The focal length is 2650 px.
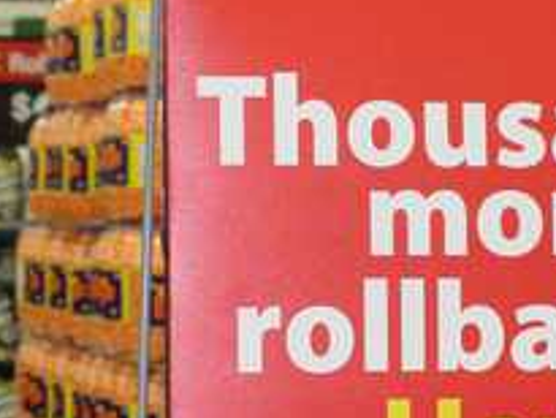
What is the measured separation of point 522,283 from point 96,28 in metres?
4.60

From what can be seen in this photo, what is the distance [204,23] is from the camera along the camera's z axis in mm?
1763

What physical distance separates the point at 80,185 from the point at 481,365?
15.6 feet

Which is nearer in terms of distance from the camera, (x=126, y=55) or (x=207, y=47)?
(x=207, y=47)

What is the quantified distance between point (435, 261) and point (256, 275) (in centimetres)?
13

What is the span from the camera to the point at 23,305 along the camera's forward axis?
738cm

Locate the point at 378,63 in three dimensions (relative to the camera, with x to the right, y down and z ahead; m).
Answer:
(0.07, -0.10, 1.79)

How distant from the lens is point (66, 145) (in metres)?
6.64

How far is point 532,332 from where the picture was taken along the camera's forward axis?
1.80 metres

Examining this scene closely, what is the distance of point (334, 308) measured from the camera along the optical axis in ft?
5.81

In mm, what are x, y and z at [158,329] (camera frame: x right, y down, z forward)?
(-239, 242, 5316)

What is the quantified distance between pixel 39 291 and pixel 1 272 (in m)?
3.30

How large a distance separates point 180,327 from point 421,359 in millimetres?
168

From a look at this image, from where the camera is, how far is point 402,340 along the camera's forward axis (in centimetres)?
178

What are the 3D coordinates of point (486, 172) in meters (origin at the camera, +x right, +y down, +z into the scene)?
(0.14, -0.03, 1.80)

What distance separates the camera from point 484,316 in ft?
5.89

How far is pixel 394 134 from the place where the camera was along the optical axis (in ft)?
5.87

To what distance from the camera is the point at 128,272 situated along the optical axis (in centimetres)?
581

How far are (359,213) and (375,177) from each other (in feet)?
0.09
